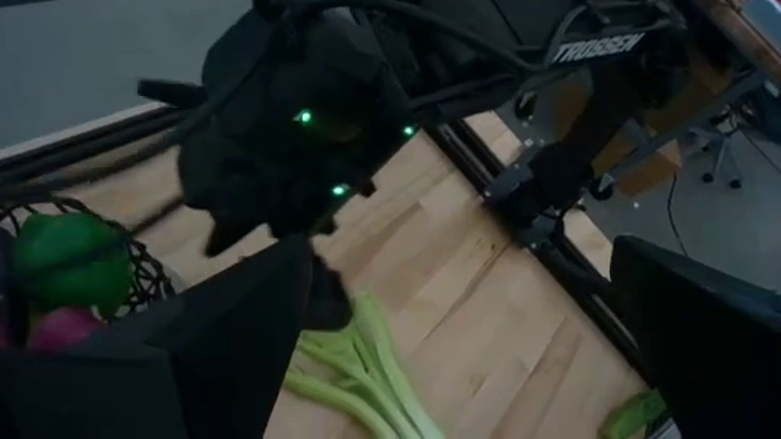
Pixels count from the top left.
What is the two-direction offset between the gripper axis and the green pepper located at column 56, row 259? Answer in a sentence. It's 26.3 cm left and 10.8 cm down in the gripper's frame.
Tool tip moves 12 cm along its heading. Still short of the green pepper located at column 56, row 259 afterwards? Yes
